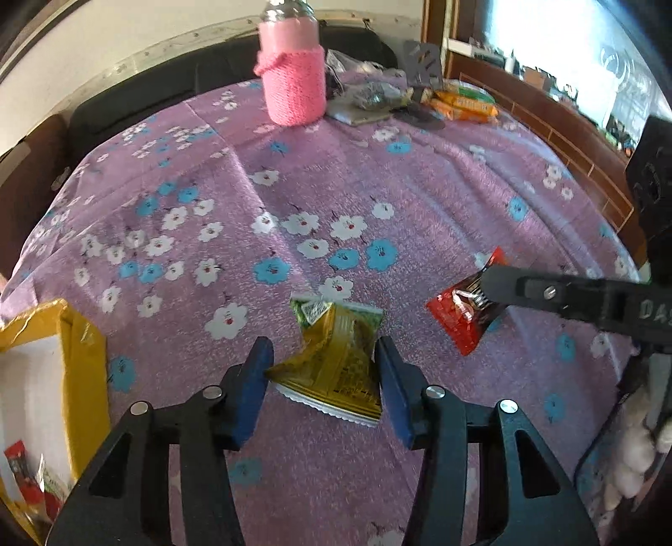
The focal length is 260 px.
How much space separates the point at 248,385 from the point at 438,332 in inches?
4.37

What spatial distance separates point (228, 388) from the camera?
8.0 cm

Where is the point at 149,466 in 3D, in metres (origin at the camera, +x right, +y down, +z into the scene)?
(-0.047, 0.051, 0.043)

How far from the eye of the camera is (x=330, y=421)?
11.6cm

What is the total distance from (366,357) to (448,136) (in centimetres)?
31.0

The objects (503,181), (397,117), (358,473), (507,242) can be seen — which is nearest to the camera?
(358,473)

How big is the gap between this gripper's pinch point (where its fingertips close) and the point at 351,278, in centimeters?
4.9

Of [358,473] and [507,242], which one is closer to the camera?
[358,473]

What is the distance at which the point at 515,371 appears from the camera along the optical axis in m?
0.122

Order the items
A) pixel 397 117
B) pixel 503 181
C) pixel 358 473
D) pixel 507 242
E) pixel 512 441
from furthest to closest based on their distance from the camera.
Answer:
1. pixel 397 117
2. pixel 503 181
3. pixel 507 242
4. pixel 358 473
5. pixel 512 441

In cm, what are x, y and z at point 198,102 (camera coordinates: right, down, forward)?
(-23.7, -32.8, 36.6)

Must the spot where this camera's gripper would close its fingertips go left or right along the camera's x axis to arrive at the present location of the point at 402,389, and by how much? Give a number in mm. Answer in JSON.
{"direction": "right", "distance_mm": 27}

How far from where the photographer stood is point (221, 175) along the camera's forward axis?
0.216m

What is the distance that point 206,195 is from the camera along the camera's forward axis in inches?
8.02

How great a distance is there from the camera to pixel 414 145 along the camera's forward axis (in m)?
0.248

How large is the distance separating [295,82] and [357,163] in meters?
0.133

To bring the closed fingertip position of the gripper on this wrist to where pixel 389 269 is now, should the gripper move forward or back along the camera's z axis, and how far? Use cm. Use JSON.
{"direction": "forward", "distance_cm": 3.5}

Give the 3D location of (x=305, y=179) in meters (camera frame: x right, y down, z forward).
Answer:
(-0.016, -0.083, 0.214)

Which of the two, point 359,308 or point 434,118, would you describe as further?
point 434,118

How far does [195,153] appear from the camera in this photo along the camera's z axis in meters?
0.266

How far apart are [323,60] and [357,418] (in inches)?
13.70

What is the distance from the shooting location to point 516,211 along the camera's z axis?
189mm

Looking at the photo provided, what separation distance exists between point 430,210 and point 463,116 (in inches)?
10.05

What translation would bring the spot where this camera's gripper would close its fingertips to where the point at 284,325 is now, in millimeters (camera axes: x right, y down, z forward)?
(-22, -7, 15)

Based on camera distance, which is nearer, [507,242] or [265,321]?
[265,321]

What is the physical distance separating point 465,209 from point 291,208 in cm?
14.7

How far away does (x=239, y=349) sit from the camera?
13.7 cm
